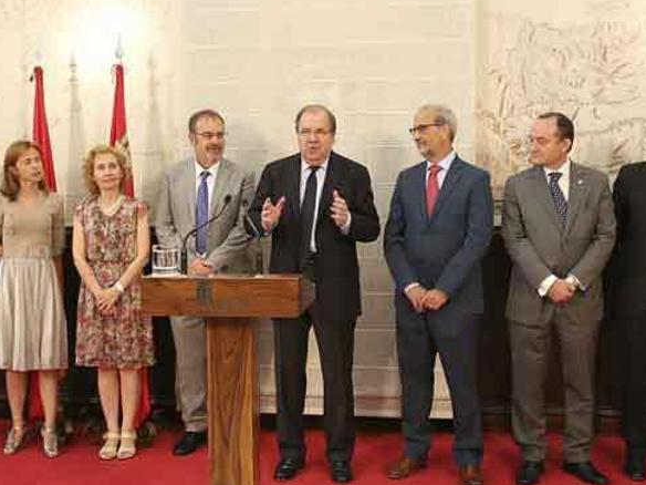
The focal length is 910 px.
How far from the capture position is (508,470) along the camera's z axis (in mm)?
4174

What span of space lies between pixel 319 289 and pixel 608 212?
1291 mm

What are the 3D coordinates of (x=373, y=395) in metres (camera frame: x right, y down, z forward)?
(0.27, 0.81, 4.85)

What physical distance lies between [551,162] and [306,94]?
1382mm

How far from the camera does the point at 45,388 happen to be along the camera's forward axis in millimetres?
4427

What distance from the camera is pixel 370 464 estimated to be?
4253 millimetres

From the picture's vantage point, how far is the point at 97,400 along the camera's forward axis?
4968 millimetres

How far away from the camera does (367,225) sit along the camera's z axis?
3.99 m

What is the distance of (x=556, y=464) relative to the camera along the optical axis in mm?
4214

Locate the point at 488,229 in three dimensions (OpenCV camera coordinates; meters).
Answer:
(0.70, -0.05, 3.92)

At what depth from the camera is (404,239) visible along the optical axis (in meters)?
4.06

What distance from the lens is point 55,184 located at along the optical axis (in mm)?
4870

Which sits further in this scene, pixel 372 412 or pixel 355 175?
pixel 372 412

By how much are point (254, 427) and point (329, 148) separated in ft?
5.49

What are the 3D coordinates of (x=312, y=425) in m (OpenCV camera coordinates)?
(-0.06, 0.98, 4.87)

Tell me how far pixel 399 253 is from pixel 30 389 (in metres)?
2.13

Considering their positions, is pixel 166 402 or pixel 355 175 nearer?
pixel 355 175

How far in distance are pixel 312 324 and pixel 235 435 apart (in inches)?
56.6

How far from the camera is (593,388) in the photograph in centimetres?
406

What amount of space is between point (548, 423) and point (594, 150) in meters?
1.44
